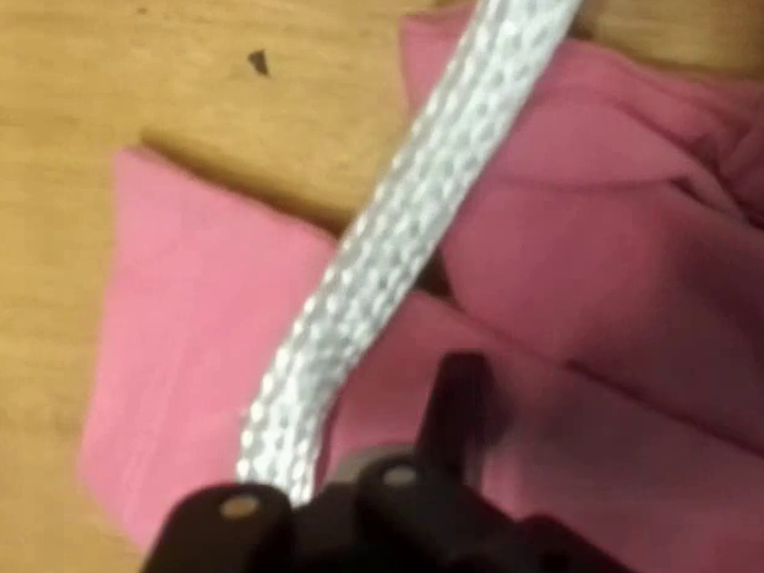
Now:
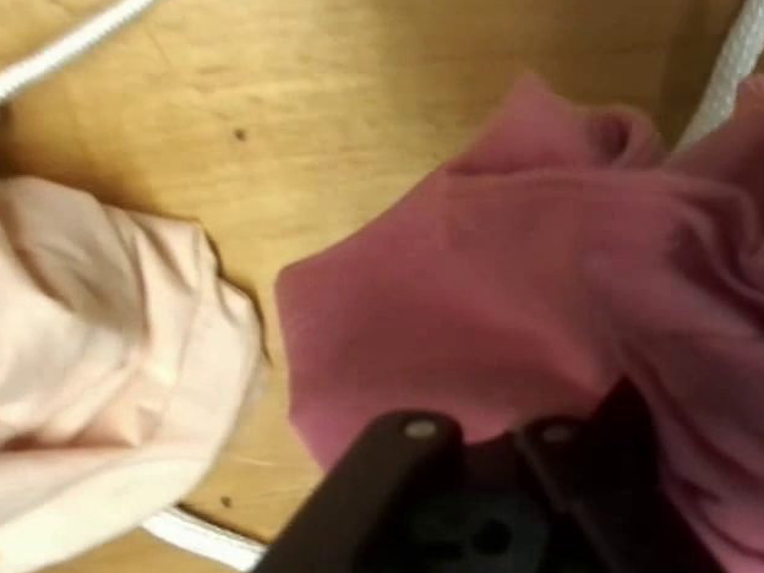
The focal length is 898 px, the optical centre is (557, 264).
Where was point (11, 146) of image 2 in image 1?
out of view
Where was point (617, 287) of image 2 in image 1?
moved
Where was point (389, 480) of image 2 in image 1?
on the gripper
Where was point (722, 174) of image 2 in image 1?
moved
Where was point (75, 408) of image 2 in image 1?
out of view
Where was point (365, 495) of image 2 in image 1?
on the gripper
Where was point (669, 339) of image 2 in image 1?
moved
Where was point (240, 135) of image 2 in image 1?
out of view
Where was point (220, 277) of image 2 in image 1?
out of view
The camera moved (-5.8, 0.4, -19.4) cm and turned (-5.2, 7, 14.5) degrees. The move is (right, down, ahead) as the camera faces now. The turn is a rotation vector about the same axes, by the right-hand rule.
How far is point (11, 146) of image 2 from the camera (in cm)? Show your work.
In image 1: out of view, so can't triangulate
Estimated depth ≈ 31.8 cm
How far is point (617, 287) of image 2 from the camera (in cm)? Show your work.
In image 1: it moved, so can't triangulate
Estimated depth ≈ 13.8 cm
